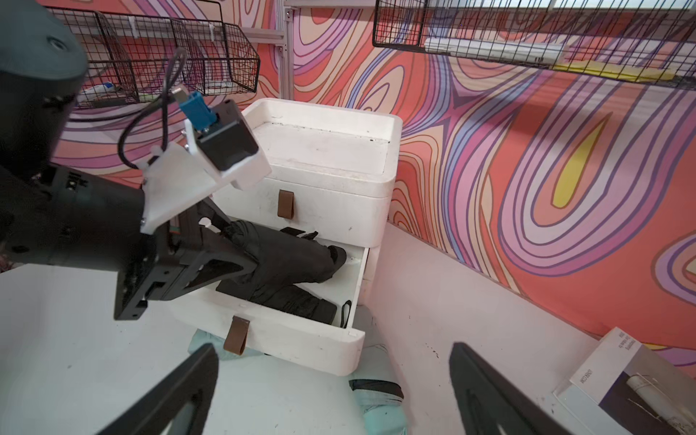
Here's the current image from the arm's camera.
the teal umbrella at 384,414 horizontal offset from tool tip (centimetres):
right: 6
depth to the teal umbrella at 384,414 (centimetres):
30
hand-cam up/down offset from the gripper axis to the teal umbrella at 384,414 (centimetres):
down: 24
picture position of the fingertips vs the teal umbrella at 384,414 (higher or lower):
higher
